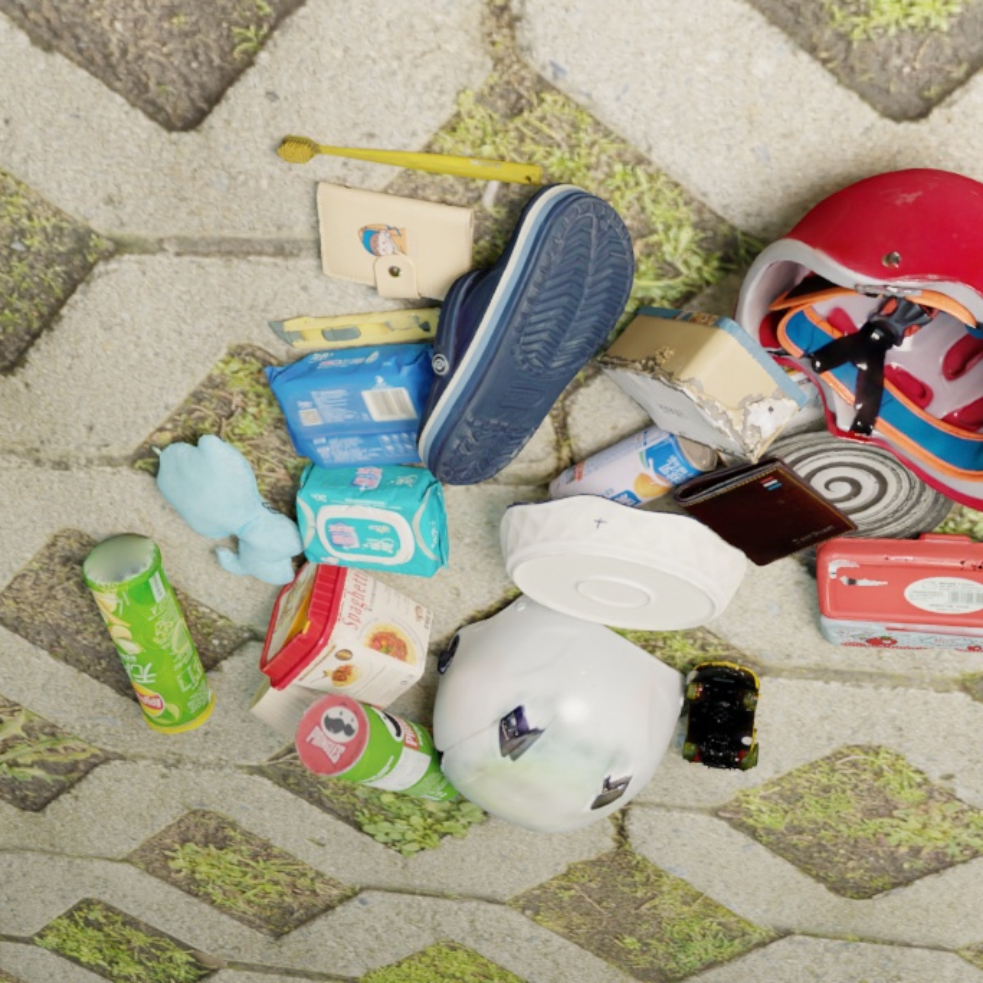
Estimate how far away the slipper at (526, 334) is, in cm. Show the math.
Edge pixels: (617, 212), (421, 463)
Physical size across the line of sight ≈ 23.3 cm
Apparent size = √((617 - 421)² + (463 - 212)²) = 318 px
Focal length ≈ 1320 px
Depth = focal length × physical size / apparent size = 1320 × 23.3 / 318 = 96.7 cm
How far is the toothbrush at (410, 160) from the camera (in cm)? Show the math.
Edge pixels: (279, 147), (542, 172)
Physical size across the line of sight ≈ 18.6 cm
Apparent size = √((542 - 279)² + (172 - 147)²) = 264 px
Depth = focal length × physical size / apparent size = 1320 × 18.6 / 264 = 93.0 cm
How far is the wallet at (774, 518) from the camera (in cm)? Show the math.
Edge pixels: (673, 495), (854, 528)
Physical size across the line of sight ≈ 14.2 cm
Apparent size = √((854 - 673)² + (528 - 495)²) = 184 px
Depth = focal length × physical size / apparent size = 1320 × 14.2 / 184 = 101.9 cm
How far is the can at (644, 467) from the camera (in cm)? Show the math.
Edge pixels: (549, 495), (718, 455)
Physical size across the line of sight ≈ 13.8 cm
Apparent size = √((718 - 549)² + (495 - 455)²) = 174 px
Depth = focal length × physical size / apparent size = 1320 × 13.8 / 174 = 104.7 cm
